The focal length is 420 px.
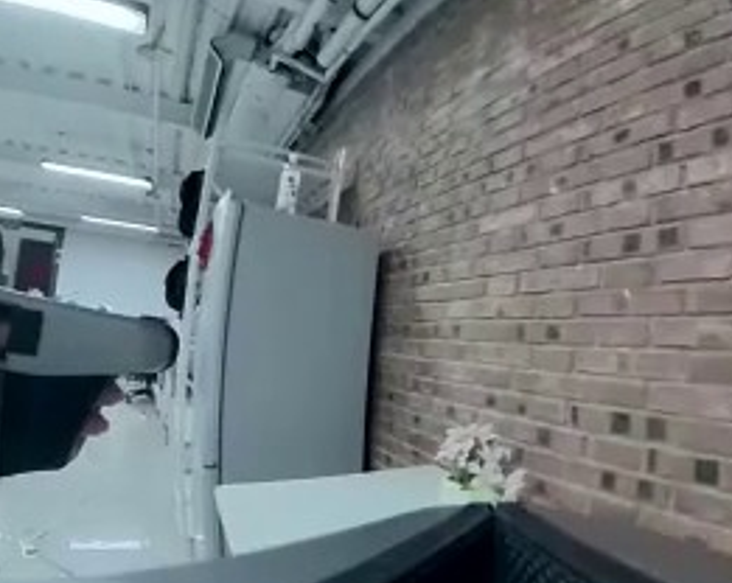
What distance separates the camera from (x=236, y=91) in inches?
107.81

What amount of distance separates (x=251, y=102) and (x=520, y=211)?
7.937ft

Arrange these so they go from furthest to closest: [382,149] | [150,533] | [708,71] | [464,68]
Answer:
1. [150,533]
2. [382,149]
3. [464,68]
4. [708,71]

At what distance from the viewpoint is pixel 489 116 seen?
3.844 ft

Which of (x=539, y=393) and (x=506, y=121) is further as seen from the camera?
(x=506, y=121)

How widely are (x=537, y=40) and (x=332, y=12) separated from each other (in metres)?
1.346

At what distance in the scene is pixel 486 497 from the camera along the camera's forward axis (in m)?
0.729

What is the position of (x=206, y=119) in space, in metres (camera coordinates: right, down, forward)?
(-1.271, -1.299, 3.207)

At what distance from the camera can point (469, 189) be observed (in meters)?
1.212

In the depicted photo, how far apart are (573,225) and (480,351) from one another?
0.415 meters

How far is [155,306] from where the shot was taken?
4.596 meters

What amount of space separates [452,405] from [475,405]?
0.103 m

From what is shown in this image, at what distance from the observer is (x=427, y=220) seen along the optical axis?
1.411 metres

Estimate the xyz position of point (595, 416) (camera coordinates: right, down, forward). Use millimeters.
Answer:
(437, 250, 715)

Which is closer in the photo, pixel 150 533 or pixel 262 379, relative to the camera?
pixel 262 379

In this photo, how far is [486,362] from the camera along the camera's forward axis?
3.414 feet

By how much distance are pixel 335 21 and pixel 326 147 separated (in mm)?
834

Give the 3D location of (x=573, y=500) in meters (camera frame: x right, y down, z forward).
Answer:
(0.403, 0.438, 0.732)

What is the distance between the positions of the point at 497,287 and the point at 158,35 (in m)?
2.391

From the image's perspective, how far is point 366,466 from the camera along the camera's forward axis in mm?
1614

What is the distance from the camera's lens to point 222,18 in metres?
2.454

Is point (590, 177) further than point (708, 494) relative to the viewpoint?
Yes

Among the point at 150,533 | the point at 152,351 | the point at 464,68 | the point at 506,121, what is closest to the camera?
the point at 152,351
